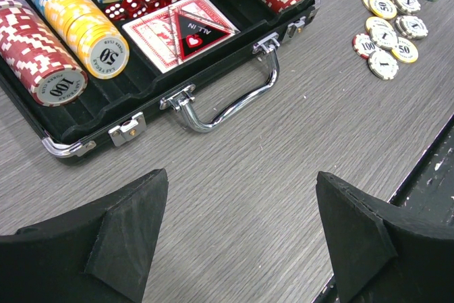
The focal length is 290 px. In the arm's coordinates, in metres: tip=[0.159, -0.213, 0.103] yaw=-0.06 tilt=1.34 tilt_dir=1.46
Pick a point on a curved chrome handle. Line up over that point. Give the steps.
Curved chrome handle: at (179, 100)
Going straight down, the gripper lands at: (217, 217)
Error right in the picture ≈ -0.038 m
Error up in the picture ≈ 0.083 m
Picture right, in the arm's axes = (cos(yaw), sin(yaw)) = (cos(-0.06), sin(-0.06)) = (0.998, -0.060)
Picture up, in the arm's axes = (-sin(yaw), cos(yaw)) = (0.060, 0.998)
Move = error right × picture right + error up × picture up = -0.038 × (0.998, -0.060) + 0.083 × (0.060, 0.998) = (-0.033, 0.085) m
Target = tip + move = (0.159, -0.213) + (-0.033, 0.085) = (0.126, -0.128) m
Distance to move = √((-0.033)² + 0.085²) = 0.091 m
Already lined up (within 0.02 m)? 0.091 ≥ 0.02, so no
